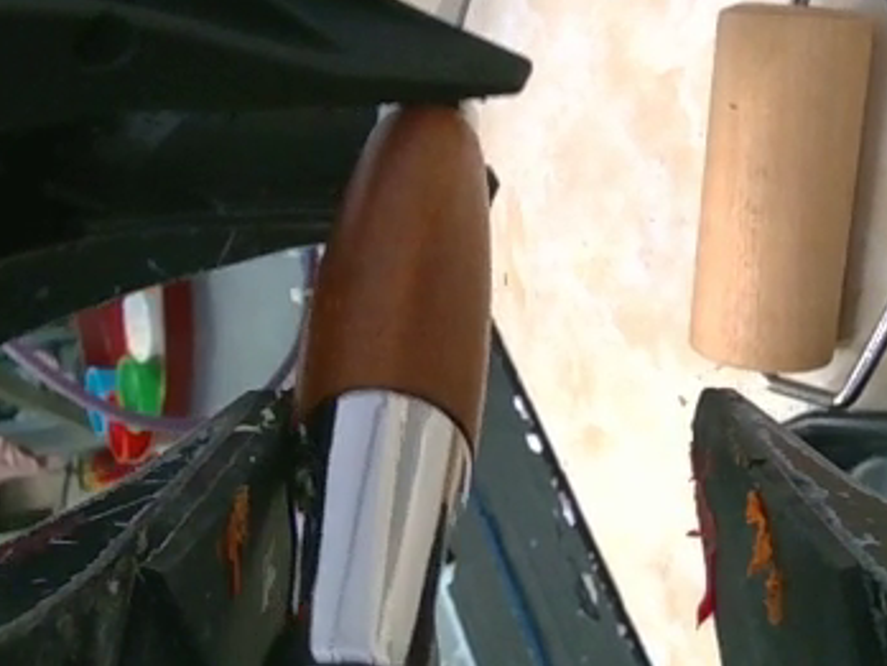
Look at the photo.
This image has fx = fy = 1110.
Estimate the actual length of the wooden rolling pin. Answer in a sentence. The span of the wooden rolling pin along its longest direction is 9.5cm.
What's the wooden rolling pin's width? Answer in a sentence. The physical width of the wooden rolling pin comes out to 3.9cm.
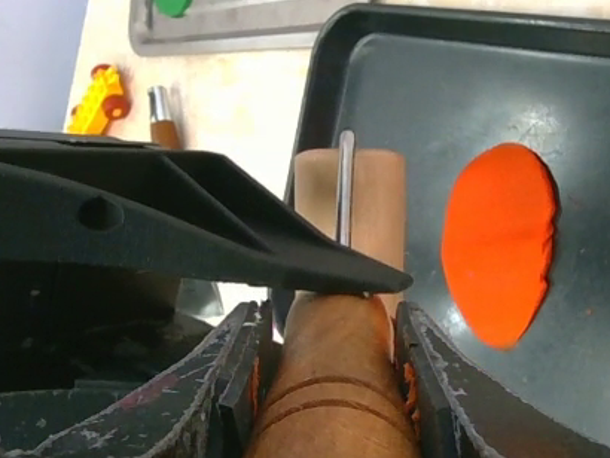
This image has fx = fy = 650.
Estimate the actual length of the dough. Answer in a sentence. The span of the dough along its longest direction is 11.8cm.
